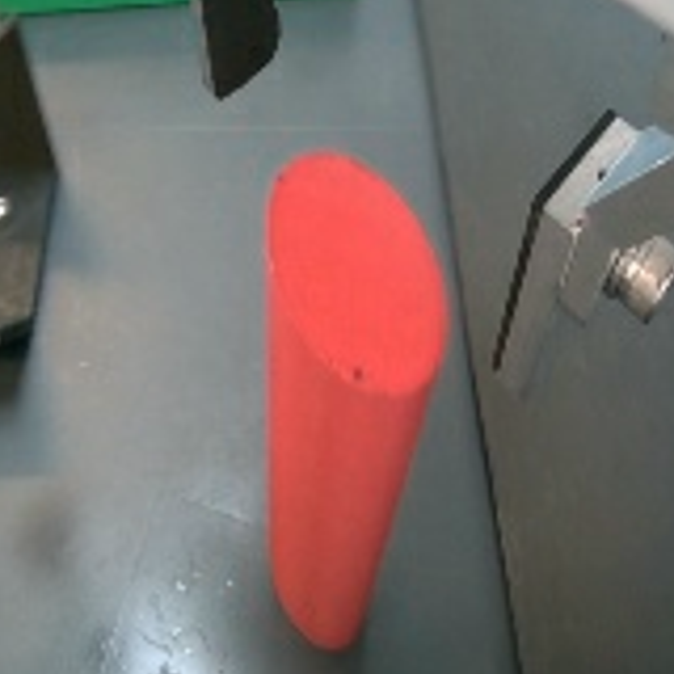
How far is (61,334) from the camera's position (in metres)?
0.307

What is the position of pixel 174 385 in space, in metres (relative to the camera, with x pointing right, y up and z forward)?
(-0.074, -0.016, 0.301)

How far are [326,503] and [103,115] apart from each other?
0.874 feet

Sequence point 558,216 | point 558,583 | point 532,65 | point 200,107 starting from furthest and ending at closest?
1. point 200,107
2. point 532,65
3. point 558,583
4. point 558,216

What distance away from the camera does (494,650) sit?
26.4 centimetres

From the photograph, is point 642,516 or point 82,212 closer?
point 642,516

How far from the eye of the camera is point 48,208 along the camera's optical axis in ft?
1.078

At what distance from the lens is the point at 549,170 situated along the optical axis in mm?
307

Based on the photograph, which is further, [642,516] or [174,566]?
[174,566]

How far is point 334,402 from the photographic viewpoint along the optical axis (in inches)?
5.53

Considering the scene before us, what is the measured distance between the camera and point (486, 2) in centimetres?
37.3

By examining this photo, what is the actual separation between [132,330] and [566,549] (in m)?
0.204

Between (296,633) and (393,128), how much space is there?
0.728ft

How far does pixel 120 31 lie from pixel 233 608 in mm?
276

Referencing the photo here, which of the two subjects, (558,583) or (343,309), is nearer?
(343,309)

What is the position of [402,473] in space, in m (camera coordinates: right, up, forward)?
(0.016, -0.026, 0.165)

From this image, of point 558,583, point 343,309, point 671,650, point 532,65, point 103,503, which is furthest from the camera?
point 532,65

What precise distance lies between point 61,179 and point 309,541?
232 millimetres

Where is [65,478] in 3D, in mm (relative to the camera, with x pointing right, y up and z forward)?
(-115, -45, 279)

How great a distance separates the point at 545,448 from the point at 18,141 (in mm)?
273

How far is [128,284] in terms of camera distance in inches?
12.68

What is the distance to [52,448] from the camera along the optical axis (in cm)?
28.3

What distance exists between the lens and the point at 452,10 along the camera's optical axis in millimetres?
394
